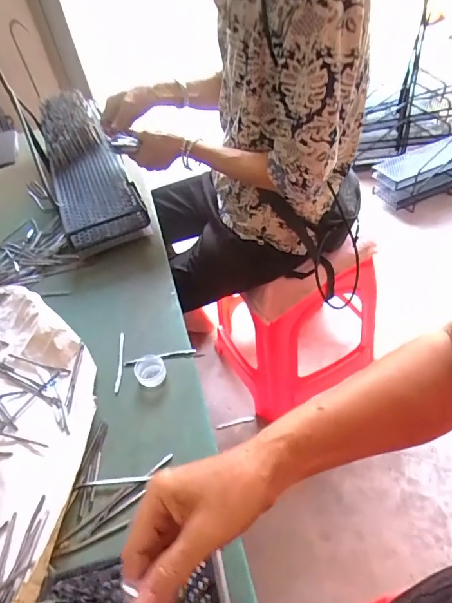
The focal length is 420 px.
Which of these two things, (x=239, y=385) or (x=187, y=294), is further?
(x=239, y=385)

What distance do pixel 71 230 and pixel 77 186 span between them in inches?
6.16

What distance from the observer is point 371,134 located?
196.6cm

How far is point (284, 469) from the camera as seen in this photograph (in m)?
0.295

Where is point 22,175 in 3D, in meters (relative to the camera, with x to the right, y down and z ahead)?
(-0.530, -0.329, 1.096)

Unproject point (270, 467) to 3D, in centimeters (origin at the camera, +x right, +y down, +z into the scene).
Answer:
(3.1, 11.4, 28.9)

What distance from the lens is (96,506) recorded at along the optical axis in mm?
469

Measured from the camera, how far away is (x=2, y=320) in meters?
0.683

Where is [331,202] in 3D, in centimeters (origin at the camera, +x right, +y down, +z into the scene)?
(20.4, -19.2, 81.4)

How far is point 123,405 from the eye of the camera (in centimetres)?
56.1

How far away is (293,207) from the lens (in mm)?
789

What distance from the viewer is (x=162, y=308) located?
69.8 cm

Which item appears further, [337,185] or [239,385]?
[239,385]

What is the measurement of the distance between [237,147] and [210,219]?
221 mm

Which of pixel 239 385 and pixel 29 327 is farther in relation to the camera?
pixel 239 385

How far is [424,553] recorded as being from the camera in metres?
0.917

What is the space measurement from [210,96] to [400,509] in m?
1.035

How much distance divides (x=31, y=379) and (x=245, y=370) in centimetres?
63.1

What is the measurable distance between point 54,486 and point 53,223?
59.6 centimetres

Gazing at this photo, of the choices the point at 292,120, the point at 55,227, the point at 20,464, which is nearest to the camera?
the point at 20,464

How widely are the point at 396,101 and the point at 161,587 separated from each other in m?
2.090

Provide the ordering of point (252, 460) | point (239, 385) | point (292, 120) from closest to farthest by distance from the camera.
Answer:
point (252, 460)
point (292, 120)
point (239, 385)

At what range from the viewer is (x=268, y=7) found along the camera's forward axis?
1.863 ft
